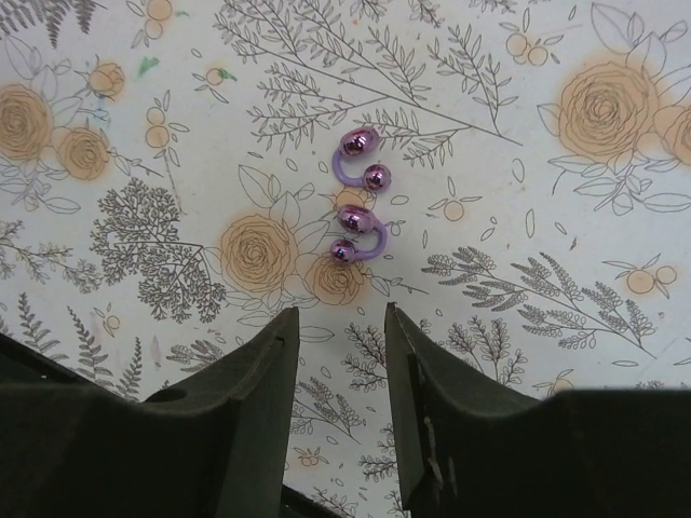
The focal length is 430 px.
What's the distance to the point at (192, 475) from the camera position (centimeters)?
5.7cm
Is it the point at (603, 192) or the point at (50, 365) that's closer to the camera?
The point at (603, 192)
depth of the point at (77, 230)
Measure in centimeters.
22.5cm
